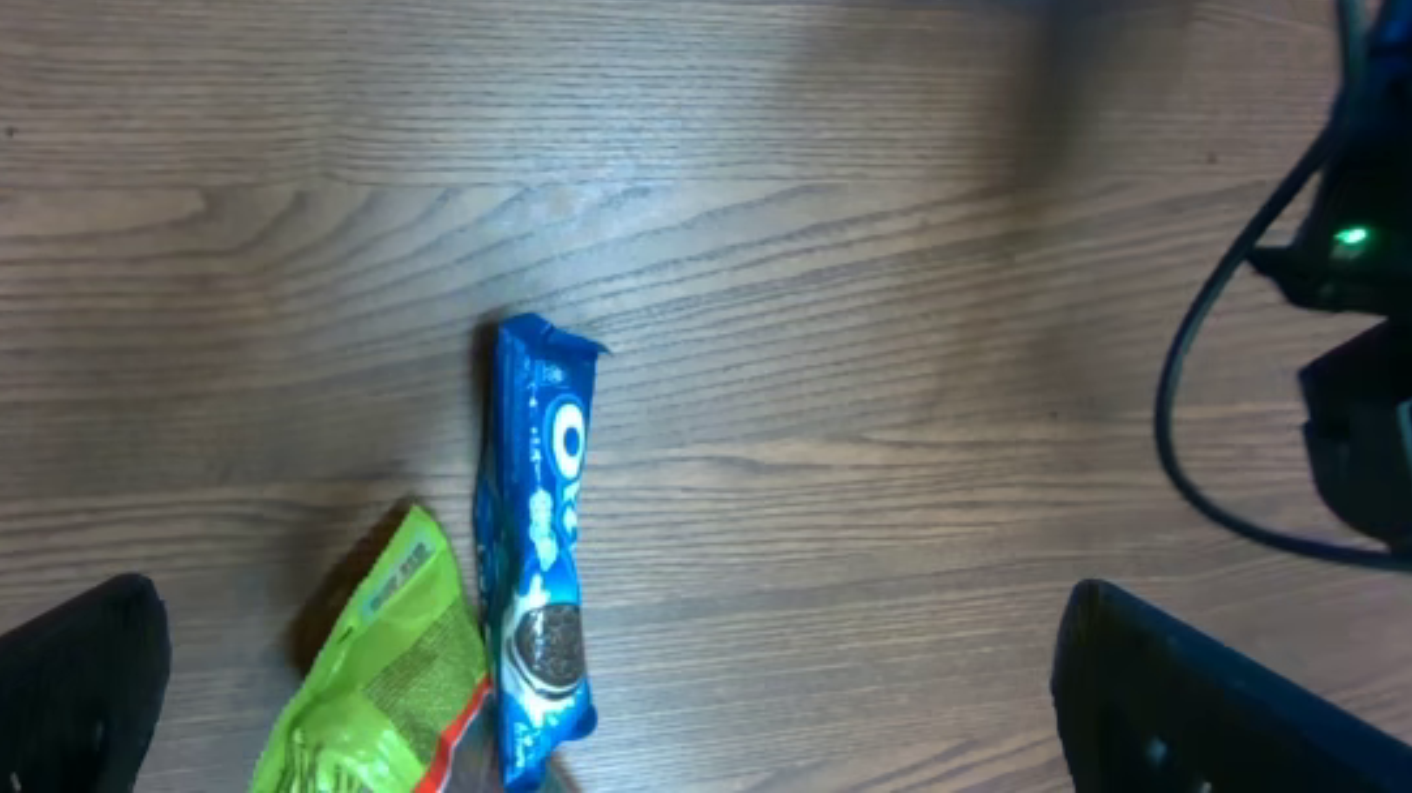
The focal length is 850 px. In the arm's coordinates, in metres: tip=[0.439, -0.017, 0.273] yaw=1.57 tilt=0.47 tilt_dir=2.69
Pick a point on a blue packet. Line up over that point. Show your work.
Blue packet: at (541, 358)
Spot straight below the gripper: (460, 378)
Offset right in the picture ≈ 0.029 m
Offset up in the picture ≈ 0.012 m
Picture right, in the arm's axes = (cos(yaw), sin(yaw)) = (cos(1.57), sin(1.57)) = (0.001, 1.000)
Picture up, in the arm's axes = (-sin(yaw), cos(yaw)) = (-1.000, 0.001)
Move = offset right · picture right + offset up · picture up = 0.029 · (0.001, 1.000) + 0.012 · (-1.000, 0.001) = (-0.012, 0.029) m
Target = tip + move = (0.439, -0.017) + (-0.012, 0.029) = (0.427, 0.012) m
Distance to move = √((-0.012)² + 0.029²) = 0.031 m
Lined up before the move (within 0.02 m)? 0.031 ≥ 0.02, so no
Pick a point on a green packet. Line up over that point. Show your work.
Green packet: at (379, 731)
Spot straight below the gripper: (460, 378)
Offset right in the picture ≈ -0.032 m
Offset up in the picture ≈ -0.119 m
Picture right, in the arm's axes = (cos(yaw), sin(yaw)) = (cos(1.57), sin(1.57)) = (0.001, 1.000)
Picture up, in the arm's axes = (-sin(yaw), cos(yaw)) = (-1.000, 0.001)
Move = offset right · picture right + offset up · picture up = -0.032 · (0.001, 1.000) + (-0.119) · (-1.000, 0.001) = (0.119, -0.032) m
Target = tip + move = (0.439, -0.017) + (0.119, -0.032) = (0.558, -0.049) m
Distance to move = √(0.119² + (-0.032)²) = 0.123 m
Lined up before the move (within 0.02 m)? 0.123 ≥ 0.02, so no
